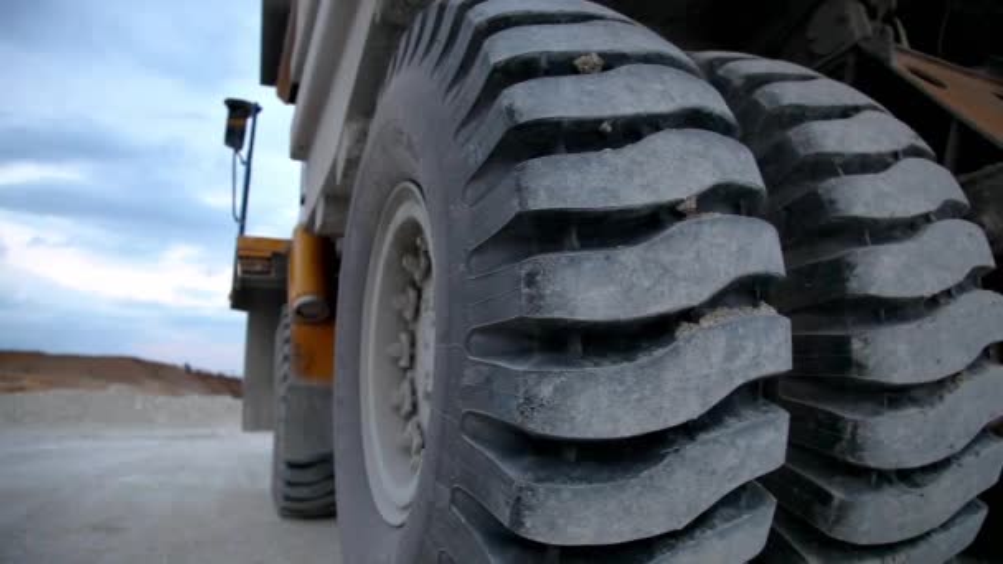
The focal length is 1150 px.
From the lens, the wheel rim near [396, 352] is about 323.3 cm away.
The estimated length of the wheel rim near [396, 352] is 94.0 cm.
